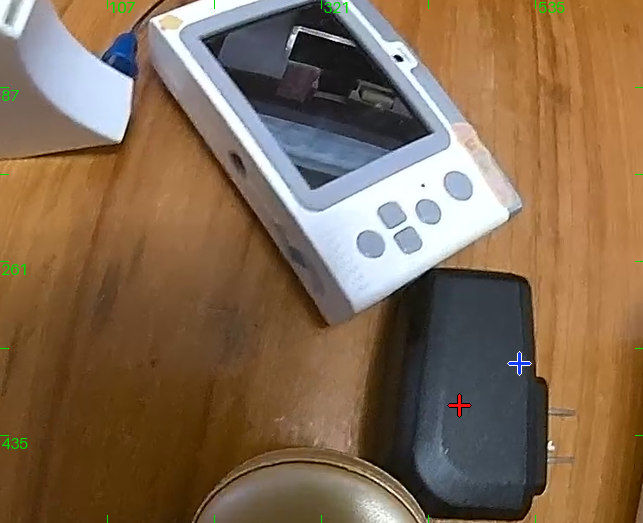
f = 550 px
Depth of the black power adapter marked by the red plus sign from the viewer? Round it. Approximately 0.11 m.
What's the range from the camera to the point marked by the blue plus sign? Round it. It's roughly 0.12 m from the lens.
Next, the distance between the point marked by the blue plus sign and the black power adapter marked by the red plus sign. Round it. Roughly 0.02 m in a straight line.
